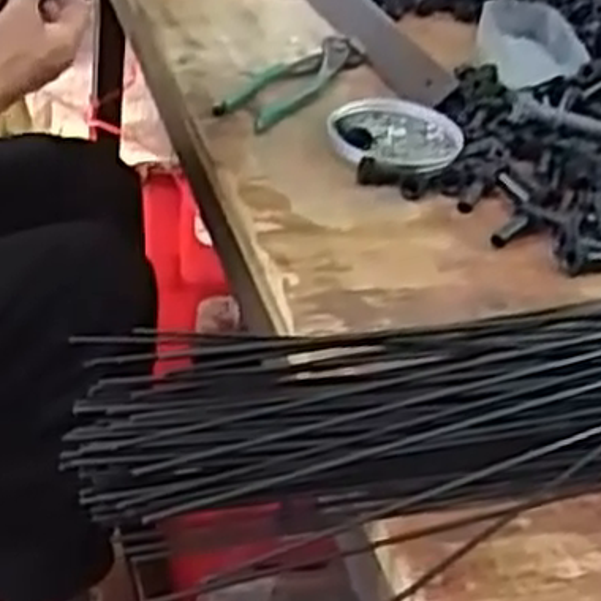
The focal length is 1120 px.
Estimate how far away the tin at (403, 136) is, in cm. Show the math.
Edges: (326, 120), (464, 146)
True span across the view ≈ 9.6 cm
Apparent span = sqrt((464 - 326)^2 + (146 - 120)^2) = 140 px
Depth = focal length * true span / apparent span = 1120 * 9.6 / 140 = 76.8 cm
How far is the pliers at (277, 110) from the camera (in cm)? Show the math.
Edges: (218, 116), (344, 37)
True span across the view ≈ 11.1 cm
Apparent span = sqrt((344 - 218)^2 + (116 - 37)^2) = 149 px
Depth = focal length * true span / apparent span = 1120 * 11.1 / 149 = 83.4 cm
